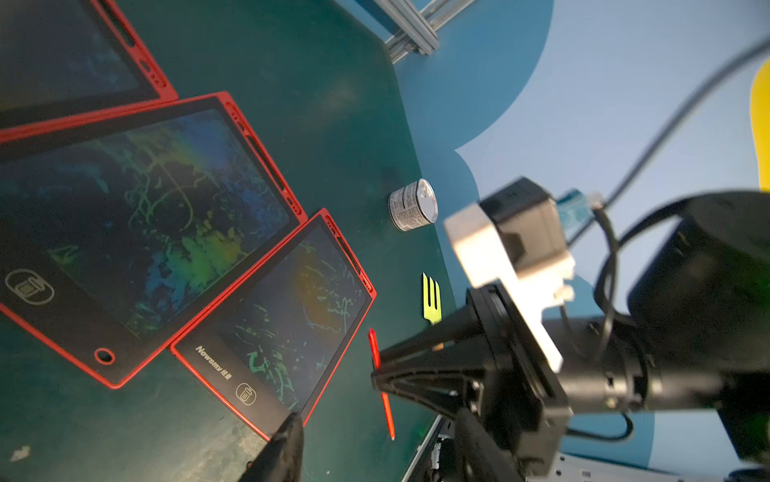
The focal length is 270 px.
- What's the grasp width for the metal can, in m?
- 0.089 m
